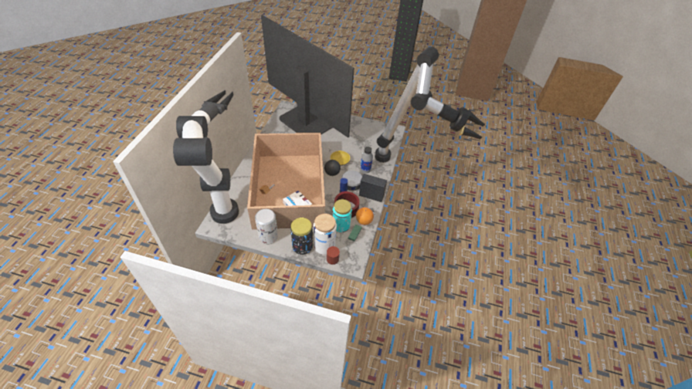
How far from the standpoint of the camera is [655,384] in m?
1.749

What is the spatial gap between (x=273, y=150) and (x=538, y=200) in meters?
1.661

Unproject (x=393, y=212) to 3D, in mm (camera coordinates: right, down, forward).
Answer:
(272, 104, 2306)

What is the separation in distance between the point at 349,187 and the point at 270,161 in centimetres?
35.6

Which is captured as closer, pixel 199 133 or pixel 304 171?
pixel 199 133

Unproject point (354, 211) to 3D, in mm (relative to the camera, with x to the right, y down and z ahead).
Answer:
(32, 61, 1471)

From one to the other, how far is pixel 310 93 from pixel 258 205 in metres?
0.534

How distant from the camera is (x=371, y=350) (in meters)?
1.785

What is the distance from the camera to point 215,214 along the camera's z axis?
4.687 ft

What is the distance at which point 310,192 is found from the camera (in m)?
1.561

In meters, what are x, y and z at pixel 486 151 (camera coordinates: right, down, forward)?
(0.942, -0.286, 2.687)

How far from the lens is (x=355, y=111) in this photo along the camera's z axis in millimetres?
2900

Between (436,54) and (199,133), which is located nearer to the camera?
(199,133)

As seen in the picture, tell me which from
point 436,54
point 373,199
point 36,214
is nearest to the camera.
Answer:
point 436,54

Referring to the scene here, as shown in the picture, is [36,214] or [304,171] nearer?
[304,171]

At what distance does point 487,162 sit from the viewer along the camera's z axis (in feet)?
8.591

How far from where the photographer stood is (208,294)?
3.585 feet

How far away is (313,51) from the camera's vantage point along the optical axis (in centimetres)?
153.2

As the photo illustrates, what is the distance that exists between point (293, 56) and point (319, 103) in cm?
21.0

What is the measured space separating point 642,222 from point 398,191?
1.430 m

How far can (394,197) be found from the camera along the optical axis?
2379 millimetres

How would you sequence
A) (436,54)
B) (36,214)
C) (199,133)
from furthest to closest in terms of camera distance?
(36,214) → (436,54) → (199,133)

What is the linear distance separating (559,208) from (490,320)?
0.919 m
